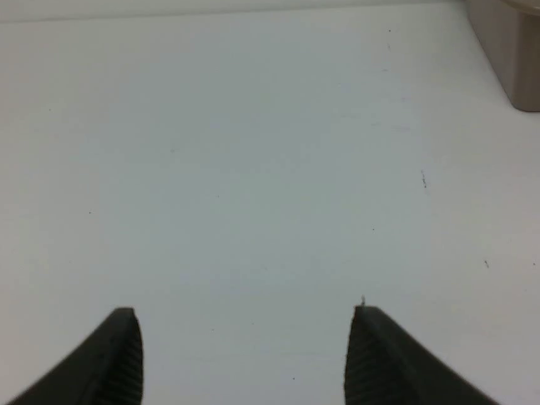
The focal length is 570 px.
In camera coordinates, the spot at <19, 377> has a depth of 252 millimeters.
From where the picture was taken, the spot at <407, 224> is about 328 millimeters away.
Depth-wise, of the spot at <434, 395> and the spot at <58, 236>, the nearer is the spot at <434, 395>.
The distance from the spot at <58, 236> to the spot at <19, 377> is 90 millimeters.
